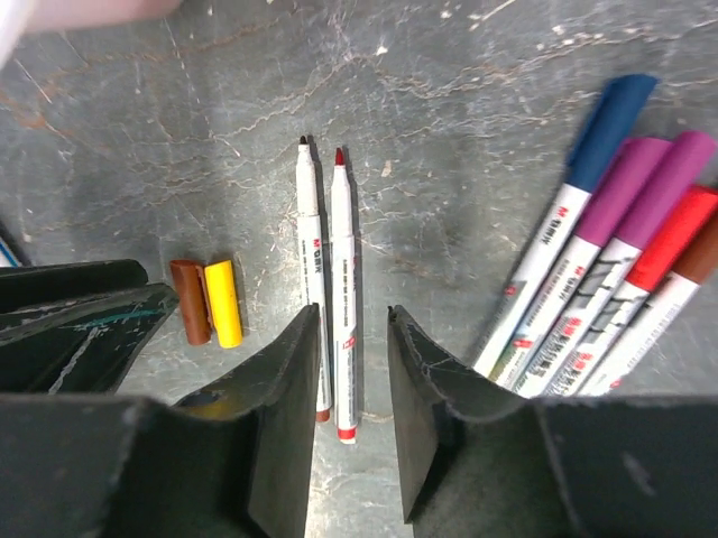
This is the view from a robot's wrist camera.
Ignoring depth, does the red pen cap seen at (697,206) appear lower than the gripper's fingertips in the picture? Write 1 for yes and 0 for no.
0
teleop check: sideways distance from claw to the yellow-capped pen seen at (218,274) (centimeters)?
left: 6 cm
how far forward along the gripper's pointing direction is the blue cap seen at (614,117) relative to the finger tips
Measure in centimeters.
5 cm
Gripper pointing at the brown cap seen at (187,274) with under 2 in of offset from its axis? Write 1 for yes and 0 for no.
0
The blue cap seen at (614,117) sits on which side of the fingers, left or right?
right
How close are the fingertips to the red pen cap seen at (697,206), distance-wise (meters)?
0.13 m
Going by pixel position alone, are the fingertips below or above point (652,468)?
above
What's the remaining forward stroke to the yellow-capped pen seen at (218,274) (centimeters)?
4 cm
